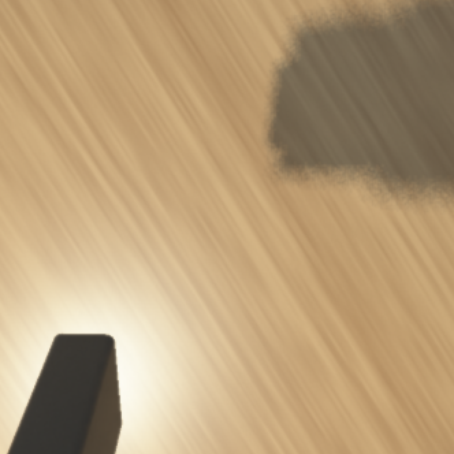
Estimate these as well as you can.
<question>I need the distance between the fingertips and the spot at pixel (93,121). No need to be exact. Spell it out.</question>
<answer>Six inches</answer>
